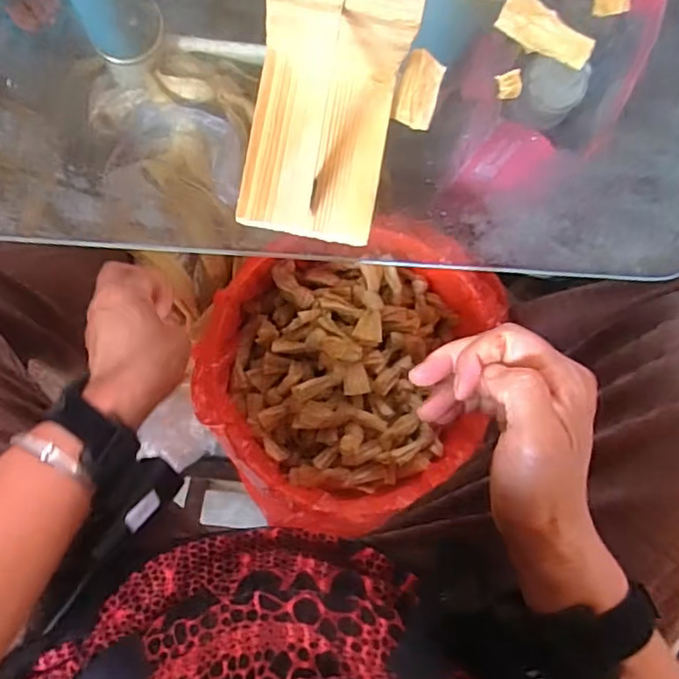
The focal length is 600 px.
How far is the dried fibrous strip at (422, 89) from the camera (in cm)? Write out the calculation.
Edge pixels: (427, 50), (407, 127)
True size ≈ 4.5 cm
Apparent size = √((427 − 407)² + (127 − 50)²) = 80 px
Distance from the camera = focal length × true size ÷ apparent size = 600 × 4.5 ÷ 80 = 33.8 cm
